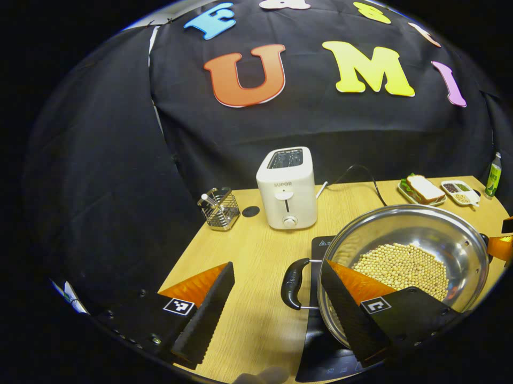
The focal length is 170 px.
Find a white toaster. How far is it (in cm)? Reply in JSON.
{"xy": [287, 186], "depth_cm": 31.0}
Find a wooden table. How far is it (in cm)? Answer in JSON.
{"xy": [255, 250], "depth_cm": 33.8}
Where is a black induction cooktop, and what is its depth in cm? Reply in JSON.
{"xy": [320, 244], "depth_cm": 27.6}
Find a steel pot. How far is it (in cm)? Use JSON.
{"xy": [421, 223], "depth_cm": 21.1}
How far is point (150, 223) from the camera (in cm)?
48.3
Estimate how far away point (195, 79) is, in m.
0.422
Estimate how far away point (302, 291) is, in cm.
22.7
